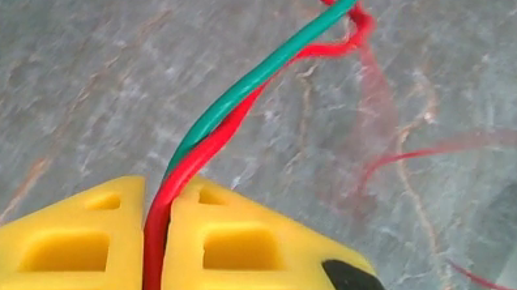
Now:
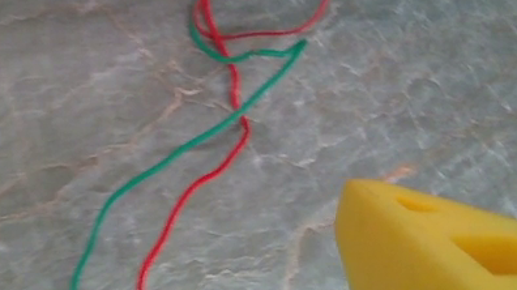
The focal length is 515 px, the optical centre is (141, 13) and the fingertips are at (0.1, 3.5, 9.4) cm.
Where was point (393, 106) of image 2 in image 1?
[0, 109]
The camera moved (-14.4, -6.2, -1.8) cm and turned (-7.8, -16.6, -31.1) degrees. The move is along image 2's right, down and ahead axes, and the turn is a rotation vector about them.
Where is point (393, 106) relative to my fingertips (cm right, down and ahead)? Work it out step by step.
Match in image 1: (0, 109)
Lens distortion: small
With the camera's turn undone = (0, 109) rotated by (7.8, 16.6, 31.1) degrees = (137, -5)
Disparity in x = 137 − 393 = -256 px
Pixels from centre = 137 − 141 = -4 px
Depth = (focal length × move right − pixels from centre × move ahead) ÷ disparity = (515 × (-14.4) − (-4) × (-1.8)) ÷ (-256) = (-7416 − 7.2) ÷ (-256) = -7423.2 ÷ (-256) = 29.0 cm
Right of the camera = (x − centre x) × depth ÷ focal length = (393 − 141) × 29.0 ÷ 515 = 14.2 cm
Down from the camera = (y − centre y) × depth ÷ focal length = (106 − 13) × 29.0 ÷ 515 = 5.2 cm
From the fingertips = (right, down, depth) − fingertips = (14.2, 5.2, 29.0) − (0.1, 3.5, 9.4) = (14.1, 1.7, 19.6) cm
Between the fingers? no
